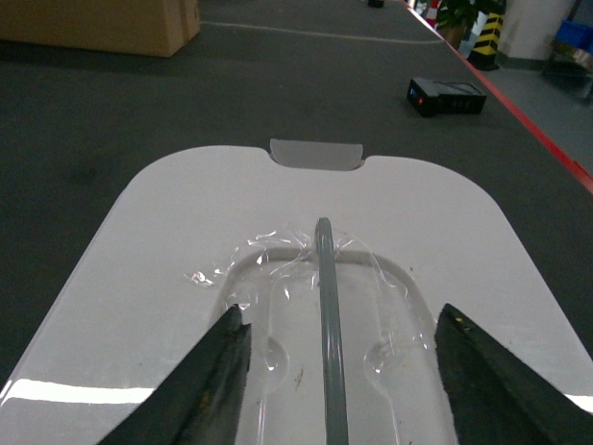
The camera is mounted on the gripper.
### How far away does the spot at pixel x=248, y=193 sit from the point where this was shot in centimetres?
22.6 cm from the camera.

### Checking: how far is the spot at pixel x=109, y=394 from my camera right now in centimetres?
That's 13.1 cm.

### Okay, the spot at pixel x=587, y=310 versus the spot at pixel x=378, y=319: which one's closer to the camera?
It's the spot at pixel x=378, y=319.

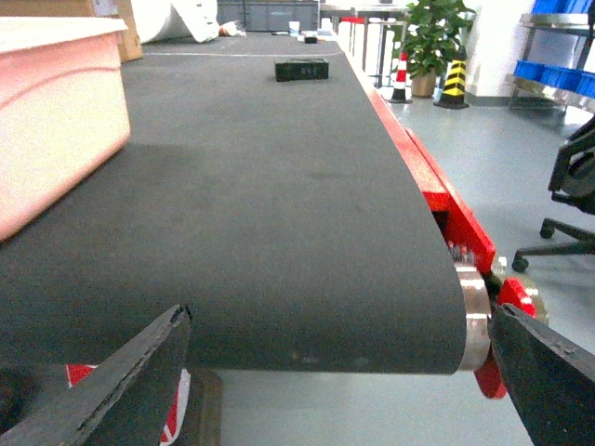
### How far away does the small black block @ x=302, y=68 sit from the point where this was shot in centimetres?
95.1 cm from the camera.

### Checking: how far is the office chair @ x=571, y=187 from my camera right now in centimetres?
That's 139.7 cm.

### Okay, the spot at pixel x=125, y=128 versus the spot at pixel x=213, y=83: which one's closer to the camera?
It's the spot at pixel x=125, y=128.

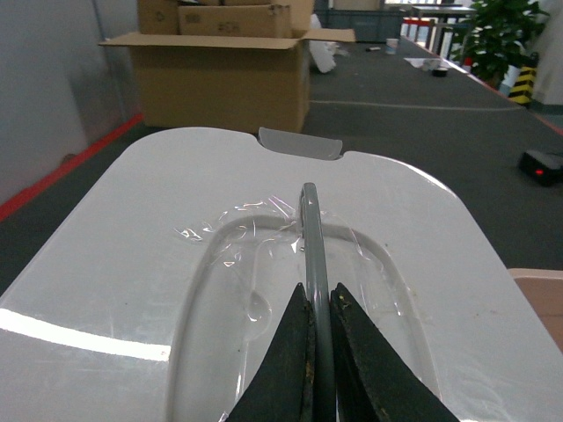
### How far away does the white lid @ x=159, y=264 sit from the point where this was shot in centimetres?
15.6 cm from the camera.

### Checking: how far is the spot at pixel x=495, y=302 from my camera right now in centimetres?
That's 15.5 cm.

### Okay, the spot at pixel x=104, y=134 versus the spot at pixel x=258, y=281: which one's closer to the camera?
It's the spot at pixel x=258, y=281.

